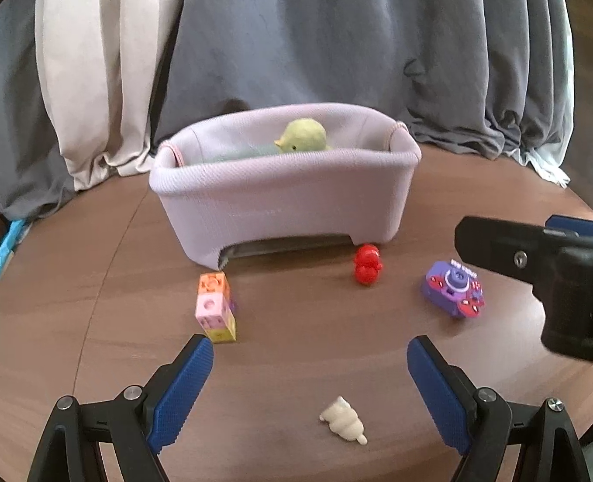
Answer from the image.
Input: With the point at [437, 368] as zero, what's the depth of the point at [89, 252]?
Options: 0.142 m | 0.091 m | 0.224 m
Output: 0.224 m
Input: Depth comparison between the point at [152, 77] and the point at [190, 297]: which is farther?
Options: the point at [152, 77] | the point at [190, 297]
Output: the point at [152, 77]
Input: Tell me whether the point at [112, 201] is closer to the camera than the point at [506, 337].
Options: Yes | No
Output: No
Input: Please report the distance between the lens and the point at [496, 257].
Options: 0.072 m | 0.133 m
Output: 0.072 m
Input: distance the point at [437, 368] and the point at [89, 252]
Options: 0.413 m | 0.874 m
Output: 0.413 m
Input: What is the direct line distance between the point at [496, 257] and the point at [506, 337]?
Options: 0.051 m | 0.177 m | 0.328 m | 0.095 m
Output: 0.177 m
